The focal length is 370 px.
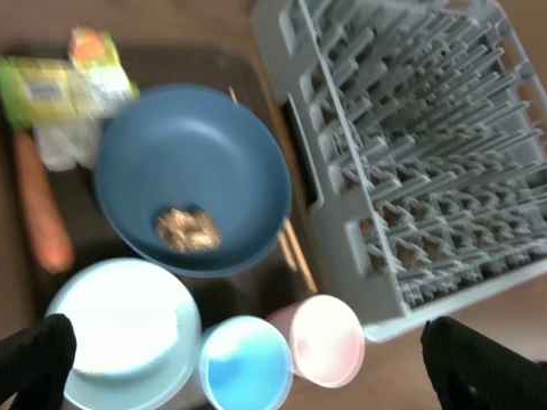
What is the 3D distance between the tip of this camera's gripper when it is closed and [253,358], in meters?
0.262

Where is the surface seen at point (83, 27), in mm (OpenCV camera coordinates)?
(-219, -205, 412)

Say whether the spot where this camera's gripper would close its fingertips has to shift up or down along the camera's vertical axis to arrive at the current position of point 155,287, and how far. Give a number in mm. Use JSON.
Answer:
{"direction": "down", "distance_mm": 41}

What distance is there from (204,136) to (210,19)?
0.192 m

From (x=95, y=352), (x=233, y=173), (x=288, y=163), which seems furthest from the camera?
(x=288, y=163)

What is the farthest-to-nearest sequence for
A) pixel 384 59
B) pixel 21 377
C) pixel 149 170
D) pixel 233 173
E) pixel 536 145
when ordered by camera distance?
pixel 536 145 → pixel 384 59 → pixel 233 173 → pixel 149 170 → pixel 21 377

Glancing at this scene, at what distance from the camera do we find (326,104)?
1.455 ft

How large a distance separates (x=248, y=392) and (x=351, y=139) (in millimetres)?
272

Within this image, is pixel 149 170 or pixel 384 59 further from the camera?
pixel 384 59

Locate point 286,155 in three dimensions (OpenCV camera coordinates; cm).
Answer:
(1.6, -6.4, 48.3)

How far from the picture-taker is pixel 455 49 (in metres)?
0.698

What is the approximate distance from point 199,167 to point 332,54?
0.306 meters

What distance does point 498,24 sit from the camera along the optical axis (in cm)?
70.9

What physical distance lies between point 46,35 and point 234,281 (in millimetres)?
338

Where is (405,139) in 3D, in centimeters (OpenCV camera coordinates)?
(19.4, -9.7, 56.1)

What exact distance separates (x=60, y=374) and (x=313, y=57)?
425mm

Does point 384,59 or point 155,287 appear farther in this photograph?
point 384,59

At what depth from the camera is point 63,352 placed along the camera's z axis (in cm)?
8.5

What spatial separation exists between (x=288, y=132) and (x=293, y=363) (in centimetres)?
29.2

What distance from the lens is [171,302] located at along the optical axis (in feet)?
1.083

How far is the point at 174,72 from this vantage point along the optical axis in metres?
0.445

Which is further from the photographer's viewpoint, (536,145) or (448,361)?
(536,145)

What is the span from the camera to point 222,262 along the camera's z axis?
0.373 m

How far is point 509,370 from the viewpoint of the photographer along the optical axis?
6.8 centimetres

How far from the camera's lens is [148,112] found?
0.377 metres

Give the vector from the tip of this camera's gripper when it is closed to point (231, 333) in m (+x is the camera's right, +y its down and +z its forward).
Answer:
(-0.031, 0.081, 0.233)

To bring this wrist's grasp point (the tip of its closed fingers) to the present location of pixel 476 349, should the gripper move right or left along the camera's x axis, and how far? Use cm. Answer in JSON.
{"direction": "right", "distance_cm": 4.8}
